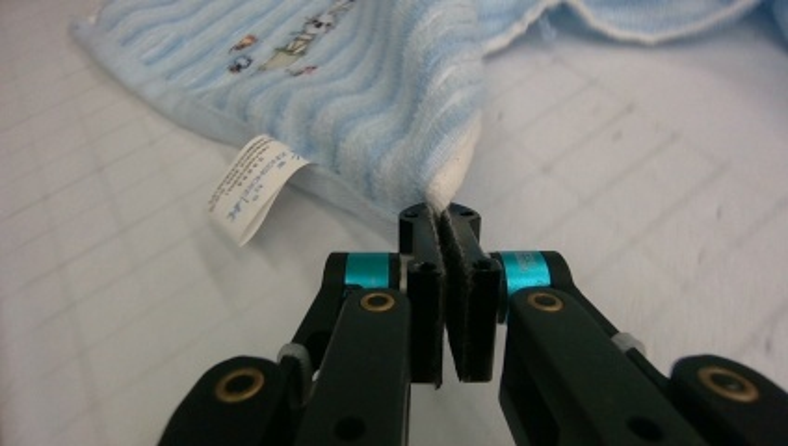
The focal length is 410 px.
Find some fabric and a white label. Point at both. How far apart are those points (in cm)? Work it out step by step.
Fabric: at (346, 77), depth ≈ 18.0 cm
White label: at (264, 166), depth ≈ 12.9 cm
Difference across the image ≈ 5.1 cm
Depth difference = 18.0 - 12.9 = 5.1 cm
Distance = √(difference across the image² + depth difference²) = √(5.1² + 5.1²) = 7.2 cm
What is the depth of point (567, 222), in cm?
13.7
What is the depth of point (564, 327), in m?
0.063
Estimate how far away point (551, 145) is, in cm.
15.5
